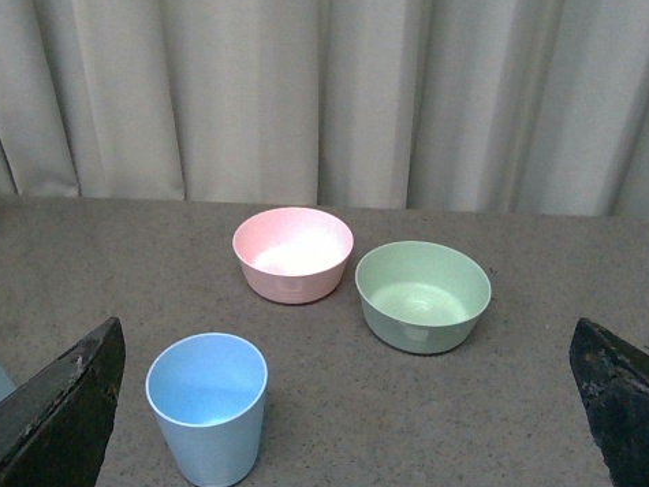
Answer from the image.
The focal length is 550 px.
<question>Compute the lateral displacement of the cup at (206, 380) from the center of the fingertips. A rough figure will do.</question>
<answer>7 centimetres left</answer>
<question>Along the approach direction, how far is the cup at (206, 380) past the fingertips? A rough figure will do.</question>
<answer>20 centimetres</answer>
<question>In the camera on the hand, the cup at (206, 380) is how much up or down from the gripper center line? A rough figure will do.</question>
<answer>24 centimetres down</answer>
